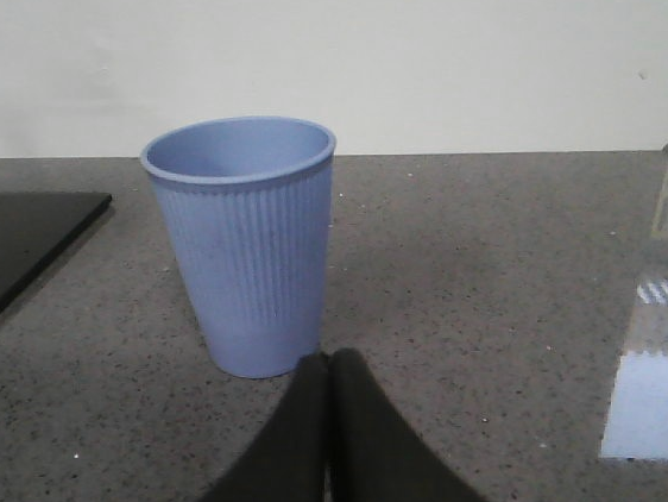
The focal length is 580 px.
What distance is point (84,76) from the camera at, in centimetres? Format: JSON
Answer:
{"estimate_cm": 52.5}
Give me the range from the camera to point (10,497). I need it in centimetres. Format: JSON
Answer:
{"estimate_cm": 22.4}
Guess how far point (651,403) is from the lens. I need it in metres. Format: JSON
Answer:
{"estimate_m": 0.254}
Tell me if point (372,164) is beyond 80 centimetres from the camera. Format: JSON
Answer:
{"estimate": false}
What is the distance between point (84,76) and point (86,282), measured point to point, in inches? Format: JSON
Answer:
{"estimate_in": 9.9}
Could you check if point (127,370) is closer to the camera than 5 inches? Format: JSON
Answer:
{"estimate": false}
